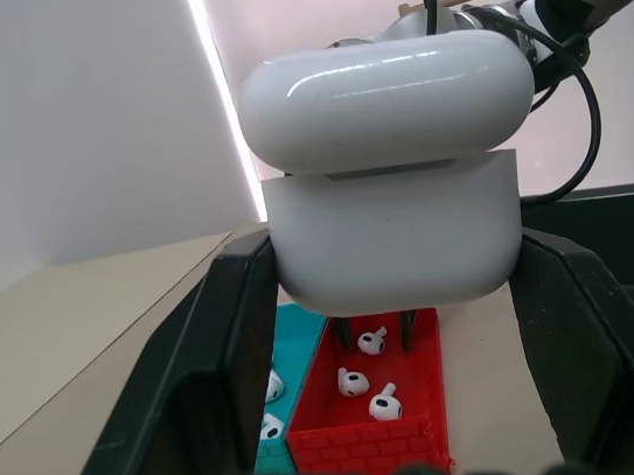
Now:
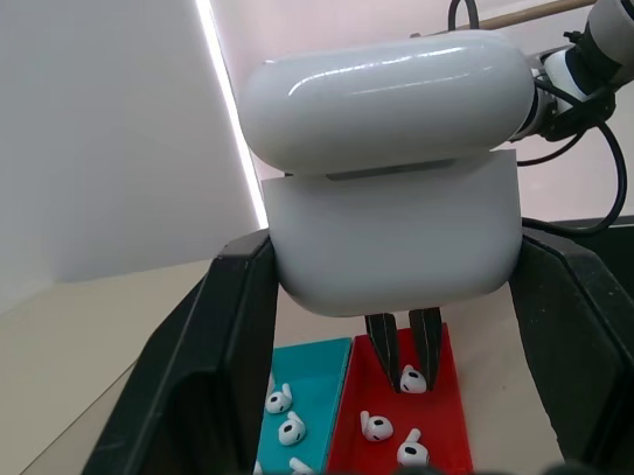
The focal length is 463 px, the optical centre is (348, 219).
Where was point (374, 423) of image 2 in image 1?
[349, 378]
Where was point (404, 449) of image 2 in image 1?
[376, 402]
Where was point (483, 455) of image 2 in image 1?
[458, 410]
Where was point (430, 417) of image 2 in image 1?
[406, 371]
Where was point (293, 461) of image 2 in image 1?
[267, 416]
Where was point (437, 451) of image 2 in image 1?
[410, 404]
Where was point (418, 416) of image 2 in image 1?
[394, 371]
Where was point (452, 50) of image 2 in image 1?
moved
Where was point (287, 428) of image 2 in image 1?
hidden
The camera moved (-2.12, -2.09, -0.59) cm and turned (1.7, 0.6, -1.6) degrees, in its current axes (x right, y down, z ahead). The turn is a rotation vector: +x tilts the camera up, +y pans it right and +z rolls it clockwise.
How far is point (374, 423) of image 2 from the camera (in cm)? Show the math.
In image 1: (349, 378)
Lens distortion: small
Without the rotation = (349, 378) rotated by (-1.7, -0.6, 1.6) degrees = (339, 393)
Disparity in x = 339 - 374 = -35 px
Pixels from centre = 339 - 348 = -9 px
Depth = (focal length * move right - pixels from centre * move ahead) / disparity = (463 * (-2.12) - (-9) * (-0.59)) / (-35) = (-981.56 - 5.31) / (-35) = -986.87 / (-35) = 28.2 cm
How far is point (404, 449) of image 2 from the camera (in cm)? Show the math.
In image 1: (376, 402)
Lens distortion: small
Without the rotation = (376, 402) rotated by (-1.7, -0.6, 1.6) degrees = (366, 419)
Disparity in x = 366 - 404 = -38 px
Pixels from centre = 366 - 348 = 18 px
Depth = (focal length * move right - pixels from centre * move ahead) / disparity = (463 * (-2.12) - 18 * (-0.59)) / (-38) = (-981.56 - (-10.62)) / (-38) = -970.94 / (-38) = 25.6 cm
